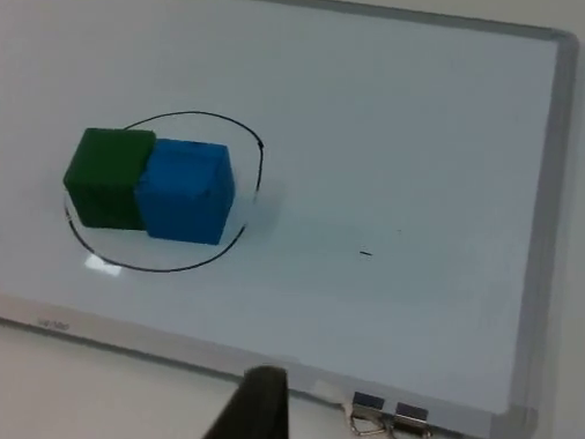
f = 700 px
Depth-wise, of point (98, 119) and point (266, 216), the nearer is point (266, 216).
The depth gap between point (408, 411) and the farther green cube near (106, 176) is 72 mm.
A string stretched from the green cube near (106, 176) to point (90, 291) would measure 77 mm.
